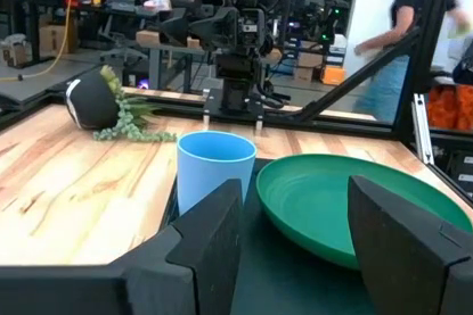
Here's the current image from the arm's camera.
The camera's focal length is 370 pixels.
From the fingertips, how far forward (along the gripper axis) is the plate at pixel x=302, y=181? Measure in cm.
The fingertips would come level with the plate at pixel x=302, y=181 after a forward move of 37.1 cm.
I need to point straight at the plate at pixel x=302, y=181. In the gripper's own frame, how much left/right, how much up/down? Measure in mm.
The sideways and vertical offset from the gripper's axis to the plate at pixel x=302, y=181 is 51 mm right and 193 mm down.
